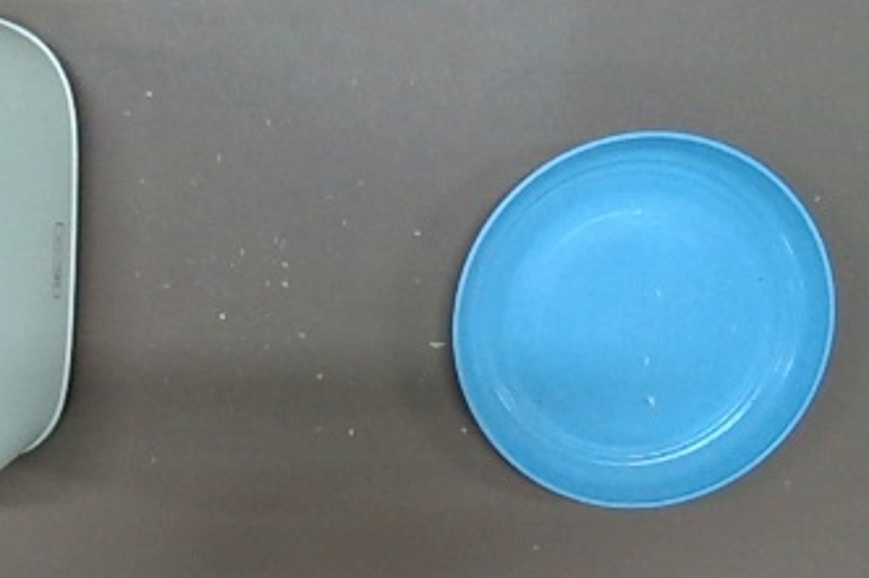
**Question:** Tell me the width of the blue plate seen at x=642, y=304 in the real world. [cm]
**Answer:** About 19.8 cm.

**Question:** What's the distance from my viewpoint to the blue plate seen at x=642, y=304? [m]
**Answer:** About 0.541 m.

